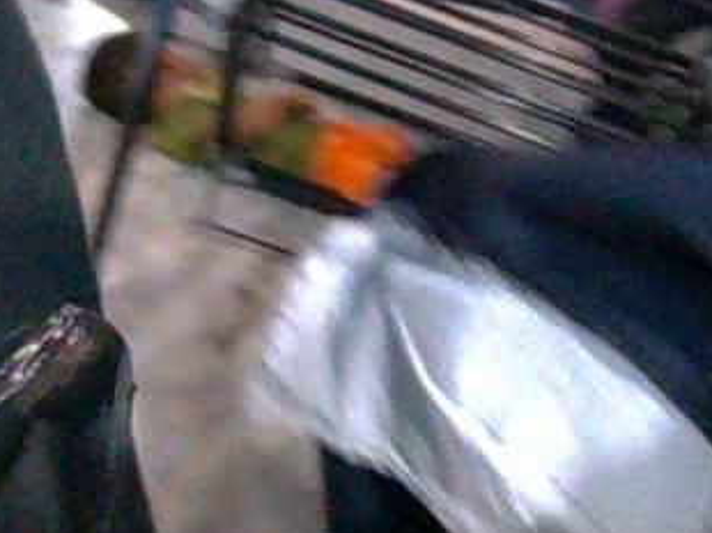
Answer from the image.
Estimate depth: the surface at (469,400).
A) 250mm
B) 149mm
C) 89mm
A) 250mm

Is the surface at (384,437) or the surface at (492,458) the nearer one?
A) the surface at (384,437)
B) the surface at (492,458)
B) the surface at (492,458)

please estimate depth for the surface at (522,458)
A) 234mm
B) 124mm
A) 234mm

Along the viewing direction, how far away is the surface at (308,373)?
A) 325mm
B) 491mm
C) 742mm
D) 215mm
A) 325mm

Which is more close to camera, the surface at (462,511) or the surface at (93,327)?
A) the surface at (93,327)
B) the surface at (462,511)
A) the surface at (93,327)

Taking depth into account, what's the distance between the surface at (492,458) and the surface at (384,437)?
A) 55mm
B) 93mm
C) 32mm
A) 55mm

